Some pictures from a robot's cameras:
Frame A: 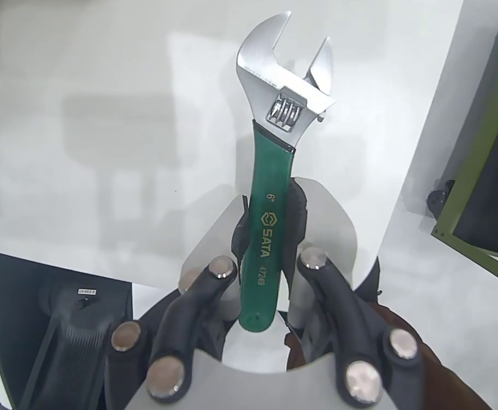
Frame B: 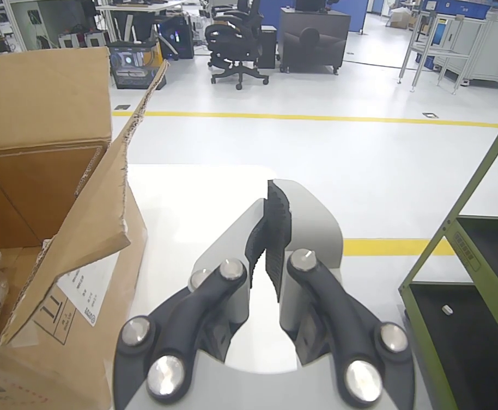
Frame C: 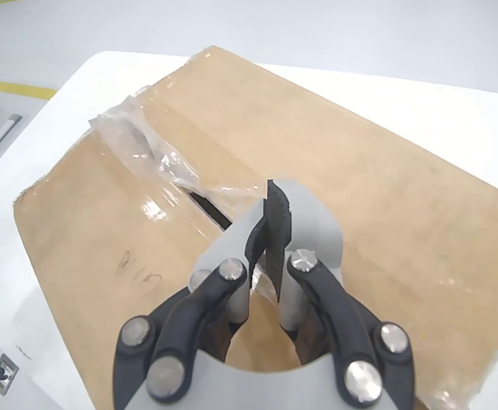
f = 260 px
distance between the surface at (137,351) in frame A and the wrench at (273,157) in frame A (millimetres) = 84
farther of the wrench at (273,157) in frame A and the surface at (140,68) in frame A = surface at (140,68) in frame A
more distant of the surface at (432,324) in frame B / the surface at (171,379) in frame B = surface at (432,324) in frame B
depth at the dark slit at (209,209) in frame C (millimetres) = 179
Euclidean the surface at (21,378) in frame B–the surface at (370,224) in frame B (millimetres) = 1333
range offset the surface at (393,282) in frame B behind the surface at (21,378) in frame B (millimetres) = 845
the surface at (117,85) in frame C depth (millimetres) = 570
